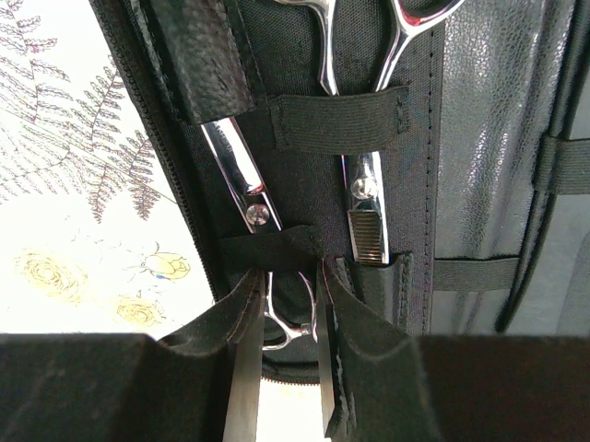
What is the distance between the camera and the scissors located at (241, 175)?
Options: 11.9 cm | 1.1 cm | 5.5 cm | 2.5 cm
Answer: 11.9 cm
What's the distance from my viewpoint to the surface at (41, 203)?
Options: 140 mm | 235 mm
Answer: 140 mm
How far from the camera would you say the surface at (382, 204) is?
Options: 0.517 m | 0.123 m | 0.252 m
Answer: 0.123 m
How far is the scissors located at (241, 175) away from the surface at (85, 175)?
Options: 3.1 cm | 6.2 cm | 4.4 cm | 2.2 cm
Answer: 6.2 cm
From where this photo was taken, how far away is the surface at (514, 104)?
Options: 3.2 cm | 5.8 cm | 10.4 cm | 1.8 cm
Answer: 10.4 cm
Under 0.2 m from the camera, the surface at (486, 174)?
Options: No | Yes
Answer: Yes
